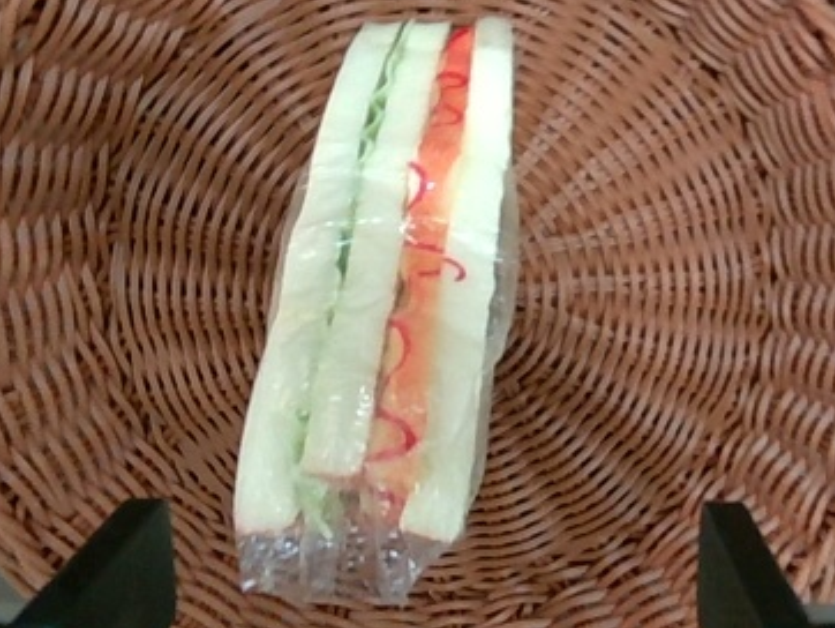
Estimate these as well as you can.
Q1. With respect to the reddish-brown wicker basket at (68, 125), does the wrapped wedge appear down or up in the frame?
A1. Down

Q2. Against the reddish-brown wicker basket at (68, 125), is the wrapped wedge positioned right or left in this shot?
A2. Right

